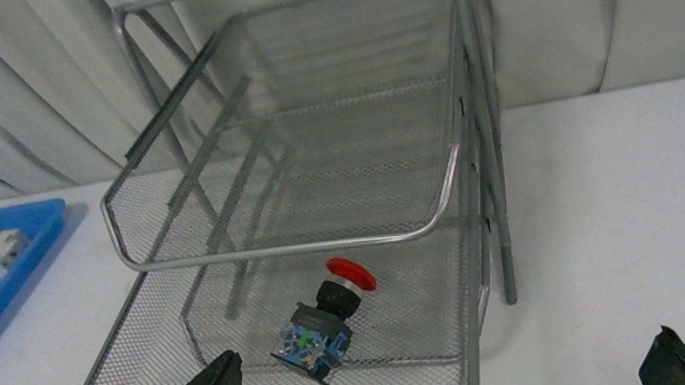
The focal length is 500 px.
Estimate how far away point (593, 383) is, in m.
0.361
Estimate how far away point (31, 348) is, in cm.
57.0
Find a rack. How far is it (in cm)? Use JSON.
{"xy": [300, 111], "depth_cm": 52.2}
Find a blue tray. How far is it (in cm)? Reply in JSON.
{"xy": [39, 220], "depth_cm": 72.9}
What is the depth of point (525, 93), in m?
0.566
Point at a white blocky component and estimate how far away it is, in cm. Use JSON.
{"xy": [5, 245], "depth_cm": 67.7}
